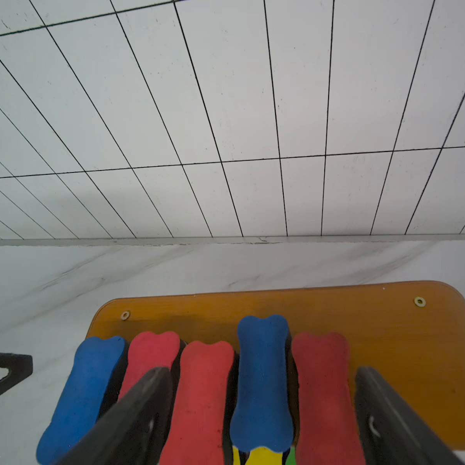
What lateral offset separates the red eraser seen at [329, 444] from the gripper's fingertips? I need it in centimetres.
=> 3.5 centimetres right, more or less.
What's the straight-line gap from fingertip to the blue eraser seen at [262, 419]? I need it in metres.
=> I'd put it at 0.071 metres.
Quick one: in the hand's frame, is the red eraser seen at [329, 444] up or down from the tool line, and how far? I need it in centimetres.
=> You'd move 6.6 centimetres down.
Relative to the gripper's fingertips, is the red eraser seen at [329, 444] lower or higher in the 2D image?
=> The red eraser seen at [329, 444] is lower in the 2D image.
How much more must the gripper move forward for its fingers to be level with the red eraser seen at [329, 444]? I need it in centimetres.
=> Roughly 1.4 centimetres ahead of the tips.
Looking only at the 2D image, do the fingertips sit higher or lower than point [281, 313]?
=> The fingertips are lower in the 2D image.
